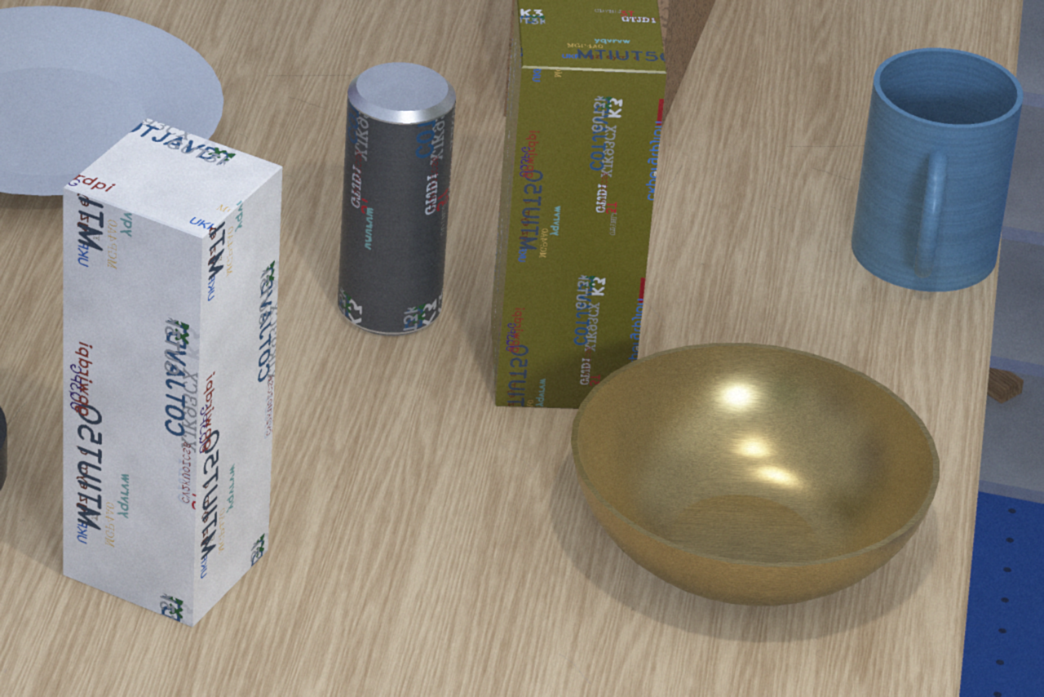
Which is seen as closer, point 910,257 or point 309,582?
point 309,582

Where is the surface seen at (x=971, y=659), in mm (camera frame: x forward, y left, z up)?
(3293, -367, -254)

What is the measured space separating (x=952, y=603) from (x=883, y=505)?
0.059m

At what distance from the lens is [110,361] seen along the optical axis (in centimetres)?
177.4

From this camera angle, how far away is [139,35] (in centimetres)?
221.8

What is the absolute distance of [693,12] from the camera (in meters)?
2.240

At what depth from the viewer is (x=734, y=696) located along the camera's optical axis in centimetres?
182.2

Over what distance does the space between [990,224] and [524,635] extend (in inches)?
15.41

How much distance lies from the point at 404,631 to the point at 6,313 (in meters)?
0.311

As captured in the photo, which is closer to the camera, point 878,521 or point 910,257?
point 878,521

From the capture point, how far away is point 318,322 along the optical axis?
203.7cm

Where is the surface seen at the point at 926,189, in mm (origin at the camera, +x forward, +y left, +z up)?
(2029, -203, 80)

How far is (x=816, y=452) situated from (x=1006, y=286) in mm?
1565

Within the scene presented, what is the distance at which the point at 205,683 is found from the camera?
1.805 m

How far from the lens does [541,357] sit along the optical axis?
1.972 m

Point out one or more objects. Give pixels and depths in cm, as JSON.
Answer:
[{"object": "box", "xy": [169, 368], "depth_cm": 175.9}, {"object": "bowl", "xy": [753, 470], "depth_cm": 194.7}]

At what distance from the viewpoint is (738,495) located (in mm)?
1937
